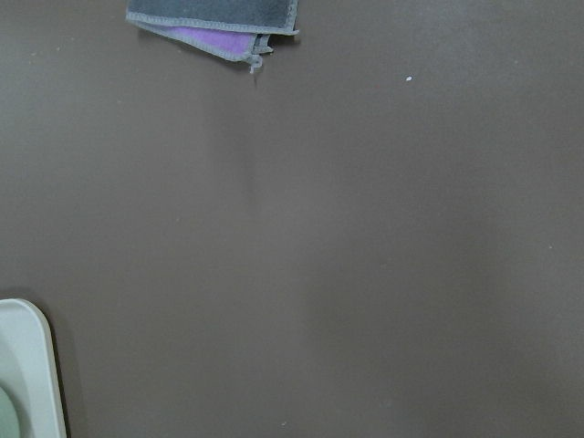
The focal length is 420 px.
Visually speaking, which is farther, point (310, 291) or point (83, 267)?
point (83, 267)

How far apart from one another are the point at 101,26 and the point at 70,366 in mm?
290

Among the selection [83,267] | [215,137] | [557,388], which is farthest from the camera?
[83,267]

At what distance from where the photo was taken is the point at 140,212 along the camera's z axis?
0.339 m

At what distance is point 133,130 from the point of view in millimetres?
337

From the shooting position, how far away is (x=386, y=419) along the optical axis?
0.287 m

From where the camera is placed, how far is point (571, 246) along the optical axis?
0.248 m

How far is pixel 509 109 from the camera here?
0.254m

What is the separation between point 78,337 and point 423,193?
0.308 metres

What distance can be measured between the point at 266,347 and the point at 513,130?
0.722ft

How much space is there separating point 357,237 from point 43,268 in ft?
0.918

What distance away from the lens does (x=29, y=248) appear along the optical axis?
0.376m

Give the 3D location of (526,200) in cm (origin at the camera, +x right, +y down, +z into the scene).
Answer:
(14.0, -1.0, 25.4)

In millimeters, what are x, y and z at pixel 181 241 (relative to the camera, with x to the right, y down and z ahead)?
(-87, 18, 328)

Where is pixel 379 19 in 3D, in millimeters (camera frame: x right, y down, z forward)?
(56, -129, 275)

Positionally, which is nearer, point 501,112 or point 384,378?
point 501,112

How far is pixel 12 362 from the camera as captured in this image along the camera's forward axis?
38.6cm

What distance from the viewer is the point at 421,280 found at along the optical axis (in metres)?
0.276

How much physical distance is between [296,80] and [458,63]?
0.106 metres

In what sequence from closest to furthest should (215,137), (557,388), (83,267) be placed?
(557,388), (215,137), (83,267)

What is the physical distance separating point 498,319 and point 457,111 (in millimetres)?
132

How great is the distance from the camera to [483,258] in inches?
10.37

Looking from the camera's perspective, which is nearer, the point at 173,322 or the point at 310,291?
the point at 310,291
